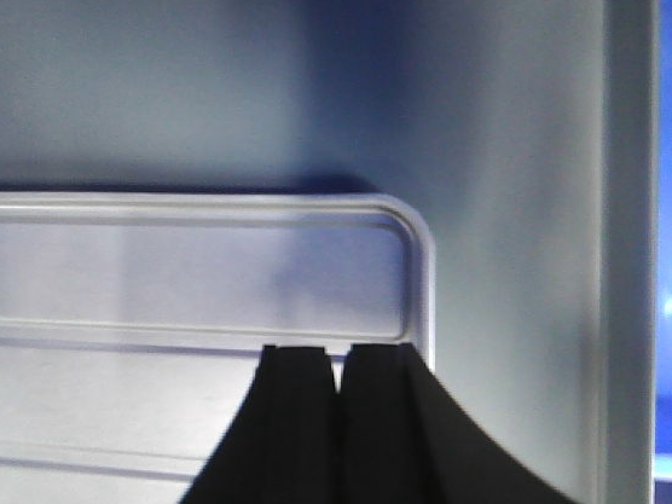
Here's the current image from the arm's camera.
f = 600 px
Input: please estimate depth for the surface at <545, 248>
In cm, please. Number only.
Output: 18.4
Input: At what distance from the camera does the surface at <284, 163> appear (cm)? Number only.
Output: 19.1
Input: How far is the surface at <606, 224> from me, looking through this camera (cm)? Number only.
Output: 18.1
Input: I want to know how far the surface at <53, 302> is from the camera. In cm, please. Number only.
Output: 19.5
Input: Estimate depth: the surface at <84, 239>. In cm, please. Number only.
Output: 19.1
